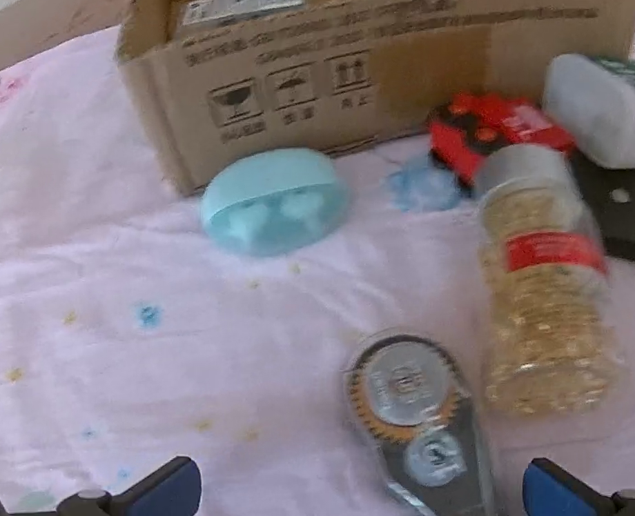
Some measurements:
Query: How far away from the viewer does the spot at (x=49, y=190) sit? (in centimetres) No need to be exact.
Result: ~25 cm
Query: Measure the spot at (x=147, y=234) to the spot at (x=591, y=408), straight line. (in centimetres) No need to be exact.
Result: ~19 cm
Query: Are the camera and the spot at (x=501, y=350) separated by more than 9 cm?
Result: Yes
Query: Ranking the spot at (x=147, y=234) and the spot at (x=591, y=408) by distance from the camera, which comes out farther?
Result: The spot at (x=147, y=234)
Query: Depth check: which is nearer the camera, the spot at (x=493, y=26) or the spot at (x=600, y=390)?
Result: The spot at (x=600, y=390)
